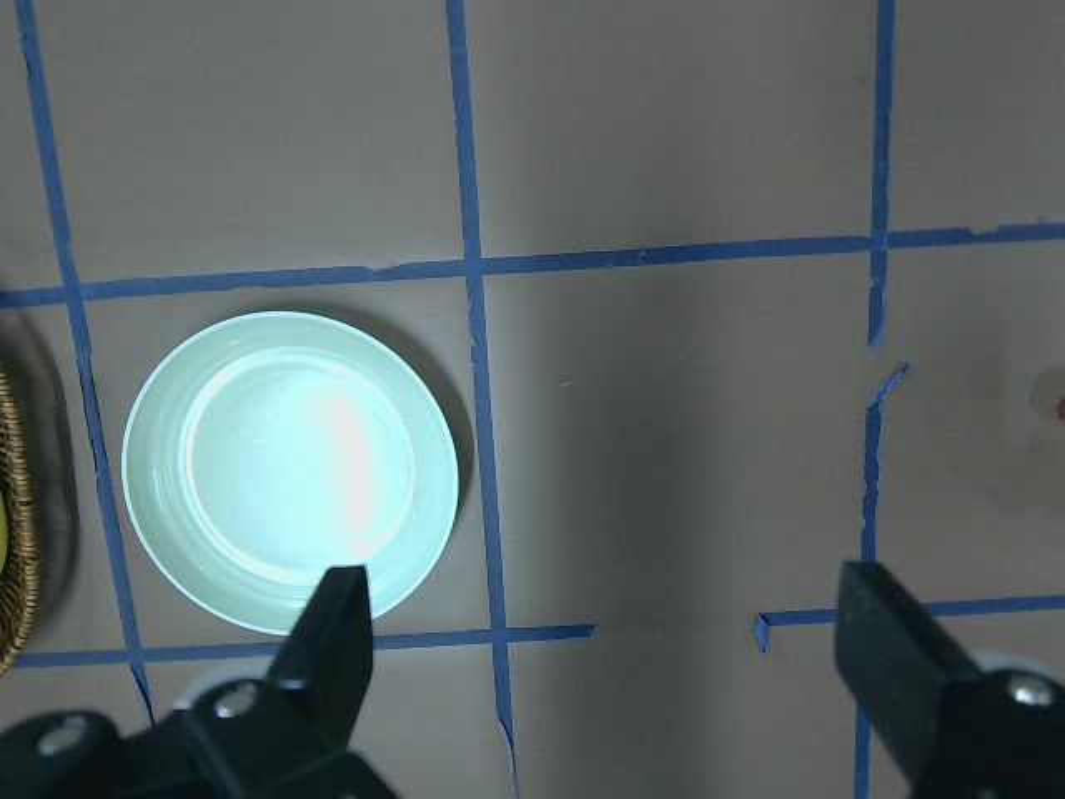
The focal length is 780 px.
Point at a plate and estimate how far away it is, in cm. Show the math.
Position in the image: (290, 450)
Edges: (127, 500), (451, 440)
Apparent size = √((451 − 127)² + (500 − 440)²) = 330 px
Actual size ≈ 19.7 cm
Depth = focal length × actual size ÷ apparent size = 780 × 19.7 ÷ 330 = 46.6 cm
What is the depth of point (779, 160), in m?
0.447
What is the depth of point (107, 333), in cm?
46.5
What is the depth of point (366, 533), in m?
0.488
